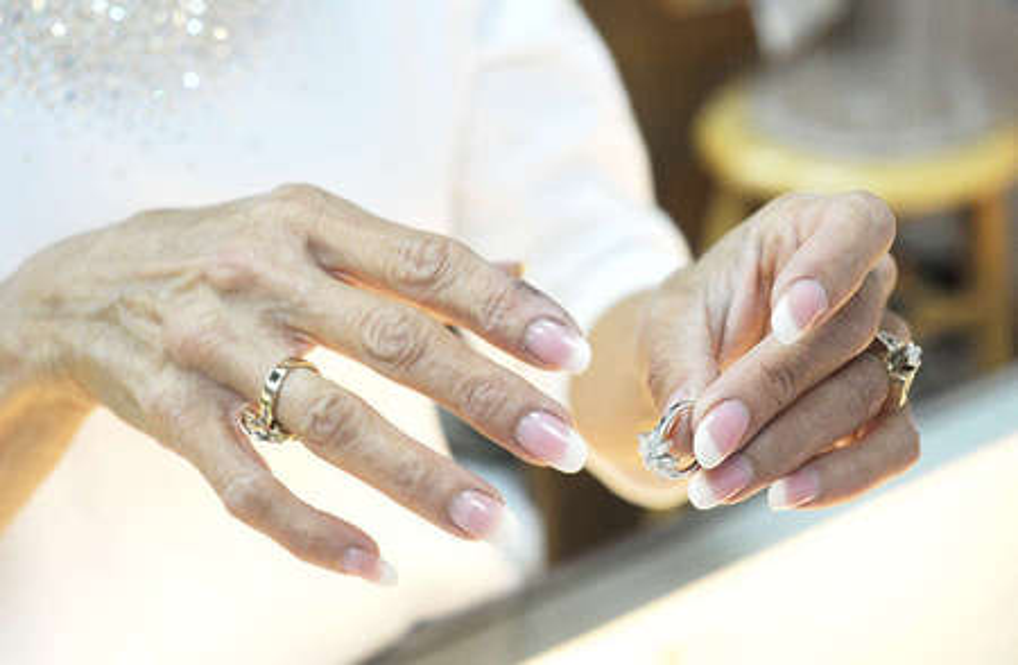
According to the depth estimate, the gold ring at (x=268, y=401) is 465 mm from the camera.
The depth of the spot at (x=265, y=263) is 479 mm.
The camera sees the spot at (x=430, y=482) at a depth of 466 mm.
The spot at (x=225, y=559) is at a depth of 617 mm.
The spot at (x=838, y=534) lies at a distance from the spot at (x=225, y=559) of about 195 mm.
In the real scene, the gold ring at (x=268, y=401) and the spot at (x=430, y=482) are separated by 44 mm, point to point.
